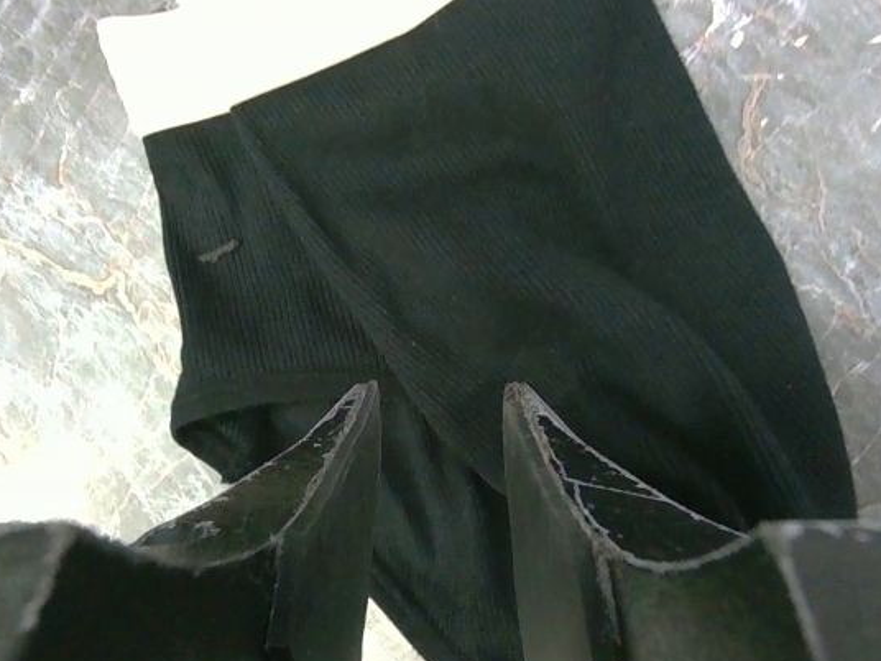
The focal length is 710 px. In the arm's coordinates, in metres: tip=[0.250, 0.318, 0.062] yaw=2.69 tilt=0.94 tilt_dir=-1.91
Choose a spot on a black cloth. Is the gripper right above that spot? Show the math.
Black cloth: at (459, 217)
Spot straight below the gripper: (468, 387)
Offset right in the image ≈ -0.002 m
Offset up in the image ≈ 0.046 m
Image right, in the arm's axes = (cos(yaw), sin(yaw)) = (cos(2.69), sin(2.69)) = (-0.900, 0.436)
Image up, in the arm's axes = (-sin(yaw), cos(yaw)) = (-0.436, -0.900)
Move = offset right × image right + offset up × image up = -0.002 × (-0.900, 0.436) + 0.046 × (-0.436, -0.900) = (-0.018, -0.042) m
Goal = tip + move = (0.250, 0.318) + (-0.018, -0.042) = (0.232, 0.276) m
Length of the move = √((-0.018)² + (-0.042)²) = 0.046 m
Lined up (within 0.02 m)? 0.046 ≥ 0.02, so no
